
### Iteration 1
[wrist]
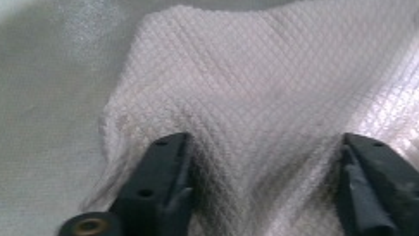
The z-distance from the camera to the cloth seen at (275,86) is 12.1 cm.

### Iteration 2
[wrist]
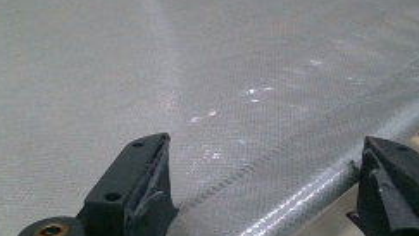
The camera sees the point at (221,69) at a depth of 23.4 cm.
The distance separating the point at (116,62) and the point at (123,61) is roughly 0.5 cm.
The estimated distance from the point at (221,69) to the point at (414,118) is 11.6 cm.
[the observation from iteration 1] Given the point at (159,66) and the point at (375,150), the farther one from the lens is the point at (159,66).
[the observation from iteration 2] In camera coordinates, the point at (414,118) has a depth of 15.5 cm.

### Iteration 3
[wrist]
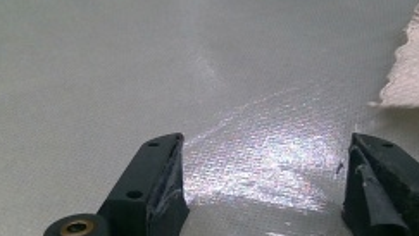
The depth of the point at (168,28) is 26.0 cm.
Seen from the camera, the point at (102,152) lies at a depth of 18.0 cm.
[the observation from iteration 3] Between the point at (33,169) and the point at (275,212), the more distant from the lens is the point at (33,169).
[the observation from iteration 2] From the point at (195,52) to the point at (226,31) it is 3.5 cm.
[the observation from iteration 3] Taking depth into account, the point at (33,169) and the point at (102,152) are 3.2 cm apart.
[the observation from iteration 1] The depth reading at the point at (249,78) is 12.5 cm.
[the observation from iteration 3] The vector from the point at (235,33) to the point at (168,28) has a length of 4.6 cm.
